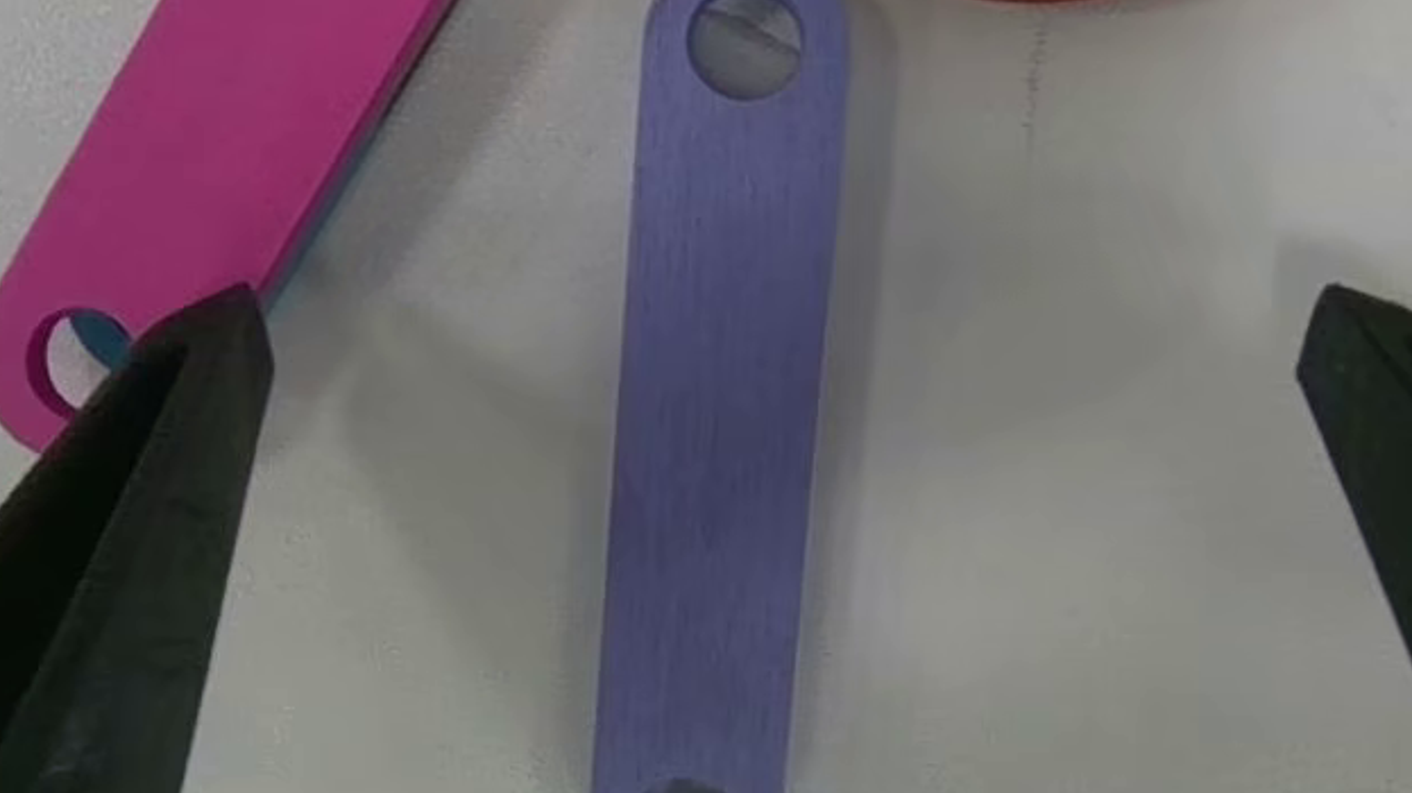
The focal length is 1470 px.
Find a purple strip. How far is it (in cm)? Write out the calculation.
Pixel: (737, 175)
Edges: (616, 420), (815, 435)
Apparent size = √((815 − 616)² + (435 − 420)²) = 200 px
Physical size ≈ 1.8 cm
Distance from the camera = focal length × physical size / apparent size = 1470 × 1.8 / 200 = 13.2 cm
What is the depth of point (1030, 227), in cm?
13.6
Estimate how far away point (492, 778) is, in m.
0.141
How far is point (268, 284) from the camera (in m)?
0.126
